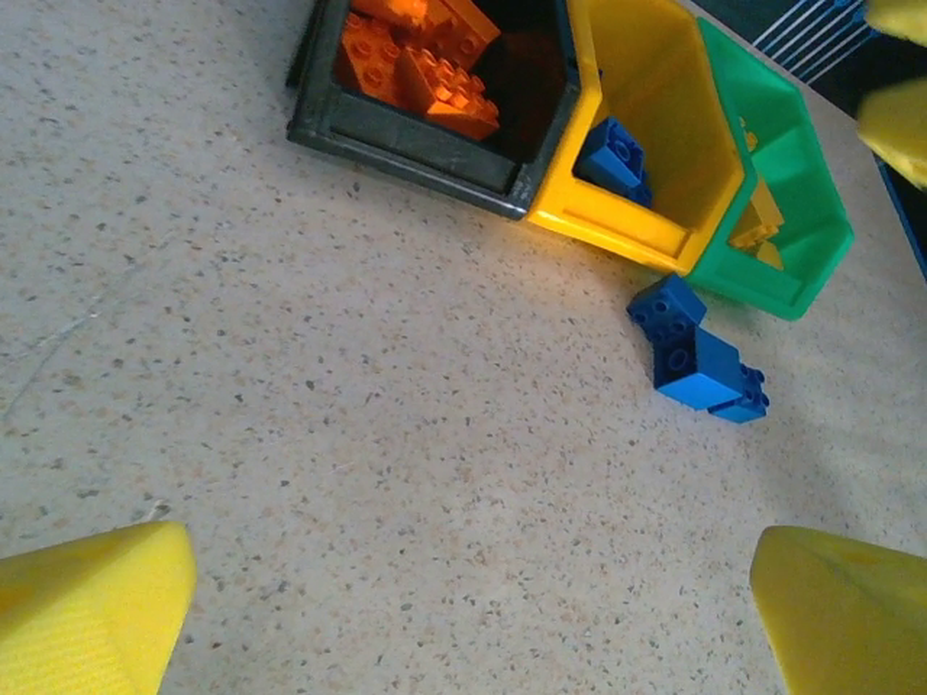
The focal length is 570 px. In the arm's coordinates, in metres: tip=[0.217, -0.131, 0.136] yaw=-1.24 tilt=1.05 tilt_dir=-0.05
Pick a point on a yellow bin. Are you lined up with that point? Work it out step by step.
Yellow bin: at (655, 86)
Where the gripper would land, going straight down: (270, 588)
Offset right in the image: about 0.194 m
Offset up in the image: about 0.322 m
Image right, in the arm's axes = (cos(yaw), sin(yaw)) = (cos(-1.24), sin(-1.24)) = (0.325, -0.946)
Image up, in the arm's axes = (-sin(yaw), cos(yaw)) = (0.946, 0.325)
Move = offset right * image right + offset up * image up = 0.194 * (0.325, -0.946) + 0.322 * (0.946, 0.325) = (0.368, -0.079) m
Goal = tip + move = (0.217, -0.131) + (0.368, -0.079) = (0.585, -0.210) m
Distance to move = sqrt(0.368^2 + (-0.079)^2) = 0.376 m
Lined up (within 0.02 m)? 0.376 >= 0.02, so no
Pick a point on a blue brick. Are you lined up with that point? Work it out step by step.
Blue brick: at (697, 368)
Where the gripper would land, going straight down: (270, 588)
Offset right in the image: about 0.205 m
Offset up in the image: about 0.119 m
Image right, in the arm's axes = (cos(yaw), sin(yaw)) = (cos(-1.24), sin(-1.24)) = (0.325, -0.946)
Image up, in the arm's axes = (-sin(yaw), cos(yaw)) = (0.946, 0.325)
Move = offset right * image right + offset up * image up = 0.205 * (0.325, -0.946) + 0.119 * (0.946, 0.325) = (0.179, -0.155) m
Goal = tip + move = (0.217, -0.131) + (0.179, -0.155) = (0.396, -0.286) m
Distance to move = sqrt(0.179^2 + (-0.155)^2) = 0.237 m
Lined up (within 0.02 m)? 0.237 >= 0.02, so no
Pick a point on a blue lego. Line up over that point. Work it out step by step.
Blue lego: at (751, 406)
Where the gripper would land, going straight down: (270, 588)
Offset right in the image: about 0.267 m
Offset up in the image: about 0.113 m
Image right, in the arm's axes = (cos(yaw), sin(yaw)) = (cos(-1.24), sin(-1.24)) = (0.325, -0.946)
Image up, in the arm's axes = (-sin(yaw), cos(yaw)) = (0.946, 0.325)
Move = offset right * image right + offset up * image up = 0.267 * (0.325, -0.946) + 0.113 * (0.946, 0.325) = (0.194, -0.216) m
Goal = tip + move = (0.217, -0.131) + (0.194, -0.216) = (0.411, -0.347) m
Distance to move = sqrt(0.194^2 + (-0.216)^2) = 0.290 m
Lined up before moving (within 0.02 m)? 0.290 >= 0.02, so no
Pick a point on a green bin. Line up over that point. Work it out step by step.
Green bin: at (813, 239)
Where the gripper would land, going straight down: (270, 588)
Offset right in the image: about 0.320 m
Offset up in the image: about 0.234 m
Image right, in the arm's axes = (cos(yaw), sin(yaw)) = (cos(-1.24), sin(-1.24)) = (0.325, -0.946)
Image up, in the arm's axes = (-sin(yaw), cos(yaw)) = (0.946, 0.325)
Move = offset right * image right + offset up * image up = 0.320 * (0.325, -0.946) + 0.234 * (0.946, 0.325) = (0.325, -0.227) m
Goal = tip + move = (0.217, -0.131) + (0.325, -0.227) = (0.542, -0.358) m
Distance to move = sqrt(0.325^2 + (-0.227)^2) = 0.396 m
Lined up before moving (within 0.02 m)? 0.396 >= 0.02, so no
